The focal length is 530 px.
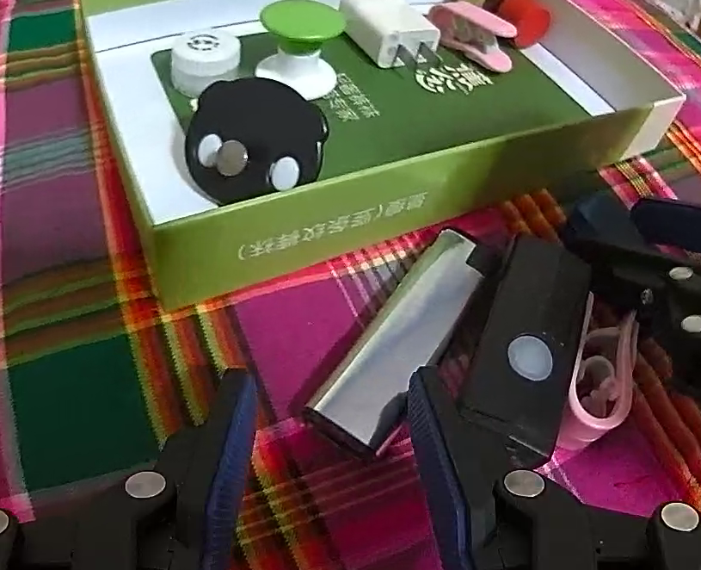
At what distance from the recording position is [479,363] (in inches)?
4.91

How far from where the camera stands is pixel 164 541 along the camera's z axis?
7.0 centimetres

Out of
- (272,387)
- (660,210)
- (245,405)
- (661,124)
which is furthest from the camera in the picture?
(661,124)

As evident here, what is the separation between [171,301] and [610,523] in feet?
0.375

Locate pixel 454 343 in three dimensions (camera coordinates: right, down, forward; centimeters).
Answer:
(2.9, 1.7, 14.5)

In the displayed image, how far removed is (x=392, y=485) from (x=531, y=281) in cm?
6.6

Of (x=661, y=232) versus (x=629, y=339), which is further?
(x=661, y=232)

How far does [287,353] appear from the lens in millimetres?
140

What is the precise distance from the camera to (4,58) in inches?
7.50

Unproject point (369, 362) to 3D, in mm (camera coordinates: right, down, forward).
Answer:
(5, 19, 132)

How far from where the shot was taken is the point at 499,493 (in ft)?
0.251

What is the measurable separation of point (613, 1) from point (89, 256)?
1.437ft

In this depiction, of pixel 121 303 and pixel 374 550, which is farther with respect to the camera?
pixel 121 303

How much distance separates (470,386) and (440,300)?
3.2cm

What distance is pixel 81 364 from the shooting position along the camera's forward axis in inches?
4.98

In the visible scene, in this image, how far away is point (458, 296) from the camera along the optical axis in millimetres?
147

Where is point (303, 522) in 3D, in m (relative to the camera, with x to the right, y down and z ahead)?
(-0.011, 0.056, 0.116)

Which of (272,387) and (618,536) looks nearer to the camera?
(618,536)

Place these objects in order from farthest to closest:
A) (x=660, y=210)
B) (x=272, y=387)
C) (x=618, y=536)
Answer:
(x=660, y=210), (x=272, y=387), (x=618, y=536)

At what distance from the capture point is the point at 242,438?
0.322ft

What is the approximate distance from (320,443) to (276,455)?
11 millimetres

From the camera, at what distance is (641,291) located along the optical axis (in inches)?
5.54

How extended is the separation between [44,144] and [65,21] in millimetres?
98
